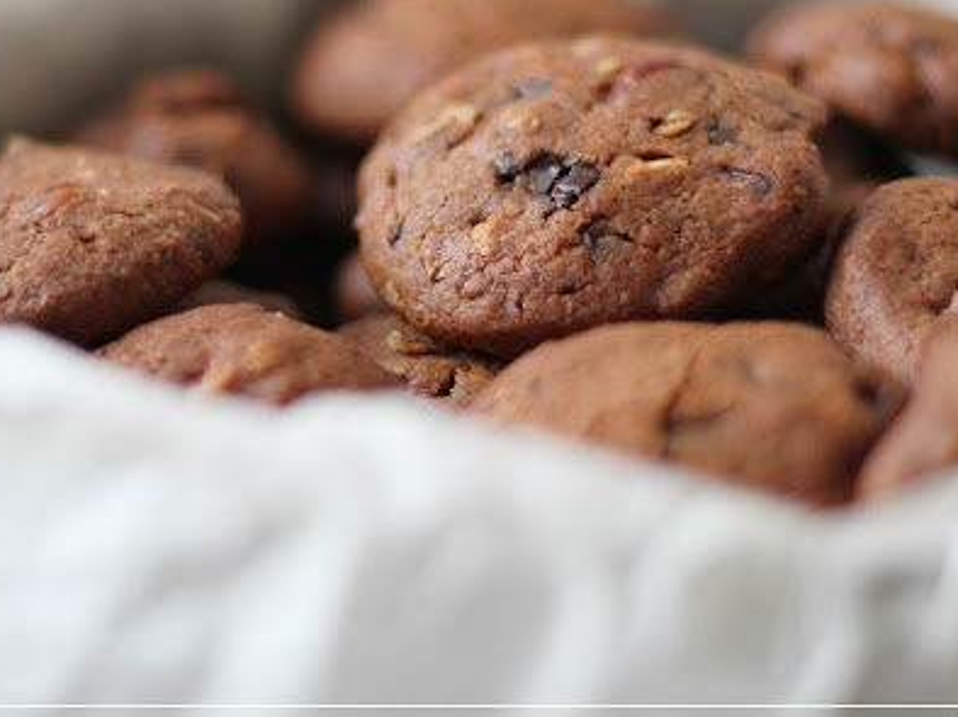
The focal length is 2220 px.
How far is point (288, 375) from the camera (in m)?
0.231
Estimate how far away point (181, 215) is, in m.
0.260
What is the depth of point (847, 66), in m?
0.285
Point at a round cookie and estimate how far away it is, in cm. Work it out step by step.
Position in the image: (587, 193)
Edge pixels: (358, 227), (820, 159)
Size in pixels = √((820 - 358)² + (227 - 159)²) = 467 px
Physical size ≈ 5.4 cm
Depth = focal length · physical size / size in pixels = 2220 · 5.4 / 467 = 25.7 cm
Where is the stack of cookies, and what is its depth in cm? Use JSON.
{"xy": [575, 224], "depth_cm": 25.2}
